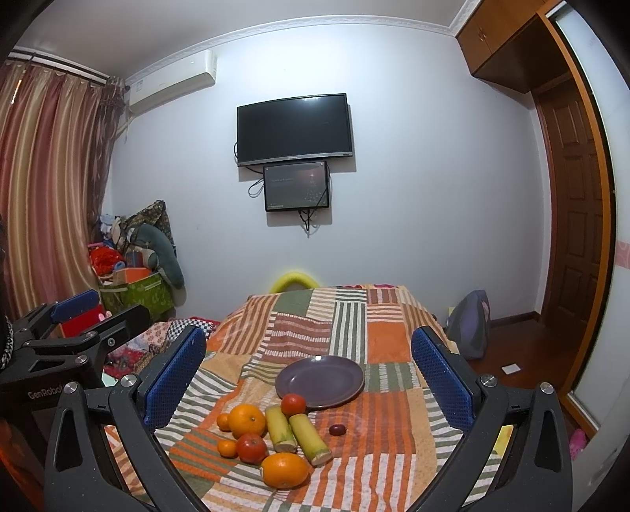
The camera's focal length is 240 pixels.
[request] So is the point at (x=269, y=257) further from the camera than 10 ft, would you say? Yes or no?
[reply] no
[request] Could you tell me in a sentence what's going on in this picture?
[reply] A gripper with blue textured pads reaches over a bed with a patchwork cover, where a plate and some fruit and vegetables are laid out in a room with a wall-mounted screen.
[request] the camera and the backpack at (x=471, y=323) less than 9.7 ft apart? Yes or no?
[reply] yes
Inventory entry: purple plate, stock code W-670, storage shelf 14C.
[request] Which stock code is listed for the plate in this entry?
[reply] W-670
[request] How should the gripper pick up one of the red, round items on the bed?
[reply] Close the jaws gently around its sides so the skin doesn't get bruised.
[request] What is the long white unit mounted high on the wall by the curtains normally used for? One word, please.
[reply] Cooling
